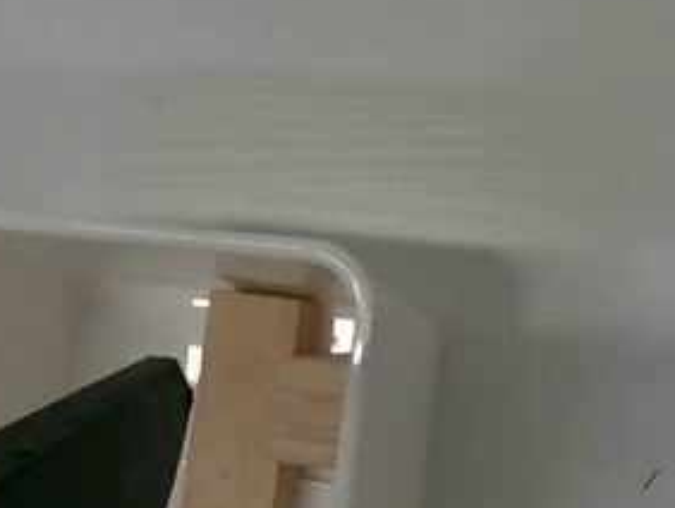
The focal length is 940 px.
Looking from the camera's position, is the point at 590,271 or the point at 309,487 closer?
the point at 590,271

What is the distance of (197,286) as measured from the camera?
317 mm

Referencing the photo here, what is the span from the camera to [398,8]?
0.988 ft

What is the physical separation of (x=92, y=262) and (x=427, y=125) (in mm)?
120

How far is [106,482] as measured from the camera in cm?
12.6

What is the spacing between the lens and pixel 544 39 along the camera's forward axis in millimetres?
284

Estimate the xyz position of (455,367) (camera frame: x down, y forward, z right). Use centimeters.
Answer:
(3.5, 28.6, 3.6)

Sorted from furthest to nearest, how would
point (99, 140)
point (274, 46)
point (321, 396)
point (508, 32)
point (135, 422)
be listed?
point (99, 140), point (274, 46), point (508, 32), point (321, 396), point (135, 422)

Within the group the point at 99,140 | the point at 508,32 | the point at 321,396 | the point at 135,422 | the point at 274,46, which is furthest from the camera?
the point at 99,140

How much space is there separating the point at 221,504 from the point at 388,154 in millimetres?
118

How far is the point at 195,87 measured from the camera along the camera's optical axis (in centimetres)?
32.4

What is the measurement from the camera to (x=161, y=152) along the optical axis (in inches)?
12.87

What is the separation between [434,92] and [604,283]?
8.0cm

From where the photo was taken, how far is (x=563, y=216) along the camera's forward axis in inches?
10.92

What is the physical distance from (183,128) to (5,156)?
2.69 inches

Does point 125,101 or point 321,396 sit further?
point 125,101

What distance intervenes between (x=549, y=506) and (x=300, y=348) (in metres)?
0.09

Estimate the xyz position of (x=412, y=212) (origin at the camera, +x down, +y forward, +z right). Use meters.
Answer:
(-0.013, 0.294, 0.024)

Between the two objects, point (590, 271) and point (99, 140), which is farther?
point (99, 140)

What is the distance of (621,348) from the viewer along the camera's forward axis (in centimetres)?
26.8

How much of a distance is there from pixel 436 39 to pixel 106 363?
0.501 feet

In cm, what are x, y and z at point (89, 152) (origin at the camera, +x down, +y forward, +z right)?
(-3.5, 33.6, -8.3)

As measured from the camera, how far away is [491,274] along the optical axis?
11.17 inches
